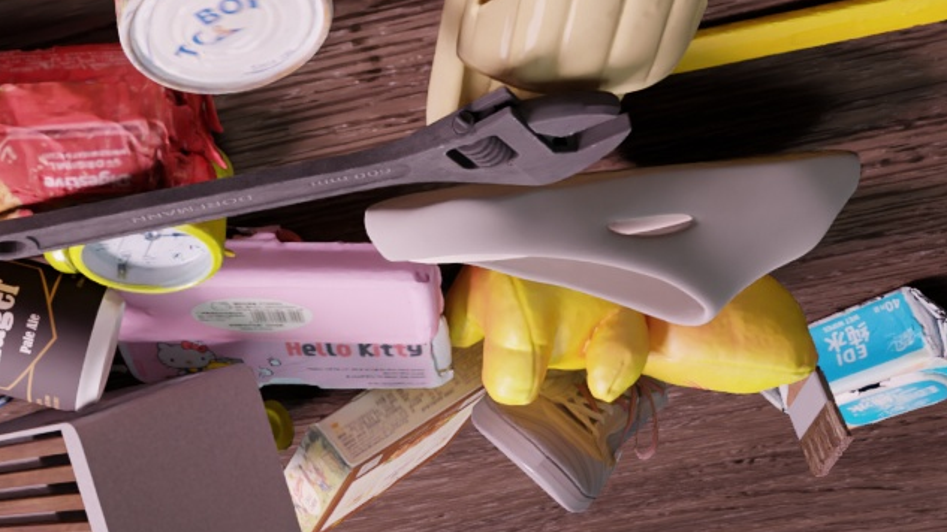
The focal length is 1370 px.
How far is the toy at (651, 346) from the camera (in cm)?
79.1
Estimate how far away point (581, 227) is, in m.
0.63
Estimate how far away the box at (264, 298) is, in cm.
77.9
